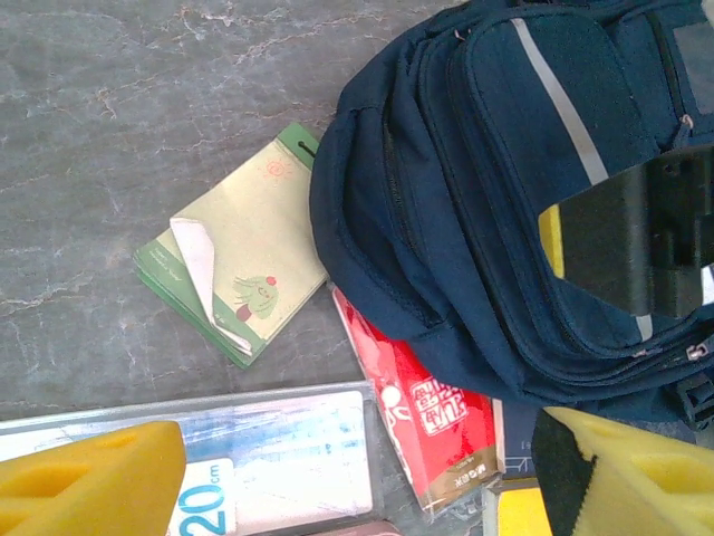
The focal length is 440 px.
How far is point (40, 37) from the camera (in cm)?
28.8
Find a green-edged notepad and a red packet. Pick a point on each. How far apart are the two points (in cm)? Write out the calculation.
Green-edged notepad: at (234, 262), depth: about 26.6 cm
Red packet: at (440, 424), depth: about 29.9 cm
Offset in the image plane: about 17.1 cm
Depth offset = 29.9 - 26.6 = 3.3 cm
Total distance = sqrt(offset in the image plane^2 + depth offset^2) = sqrt(17.1^2 + 3.3^2) = 17.4 cm
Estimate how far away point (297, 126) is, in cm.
30.6
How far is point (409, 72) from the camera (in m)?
0.268
